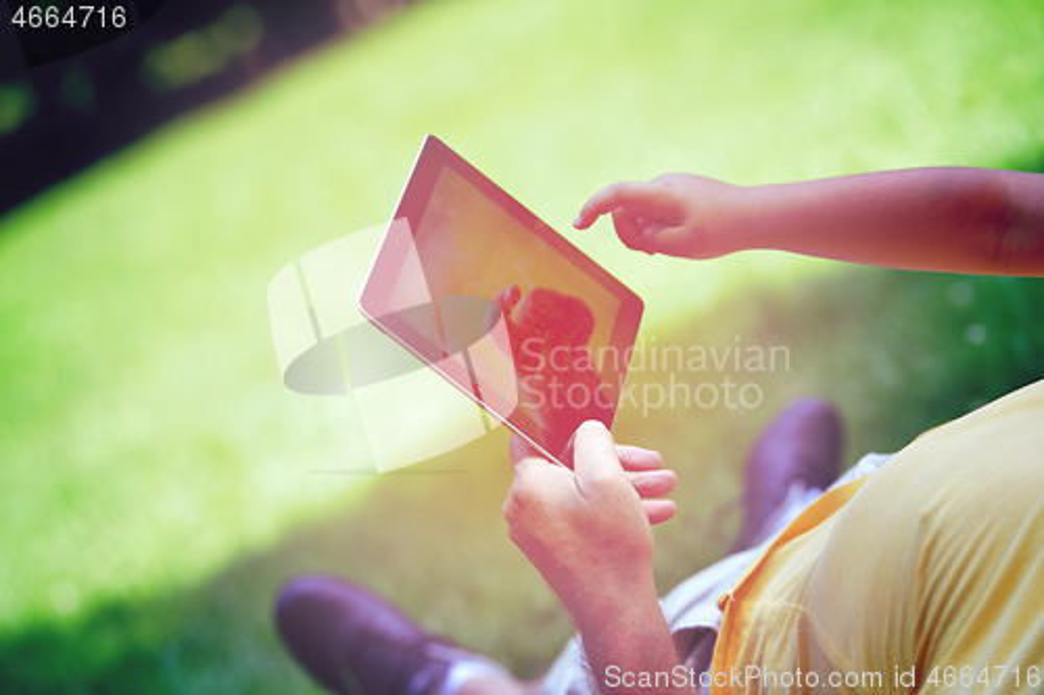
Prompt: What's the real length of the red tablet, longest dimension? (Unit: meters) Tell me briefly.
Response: 0.227 m, roughly.

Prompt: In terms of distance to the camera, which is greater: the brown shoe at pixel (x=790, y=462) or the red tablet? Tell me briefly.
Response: the brown shoe

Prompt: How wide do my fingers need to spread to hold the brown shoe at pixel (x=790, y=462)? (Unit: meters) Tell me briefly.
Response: I'd put it at 0.087 m.

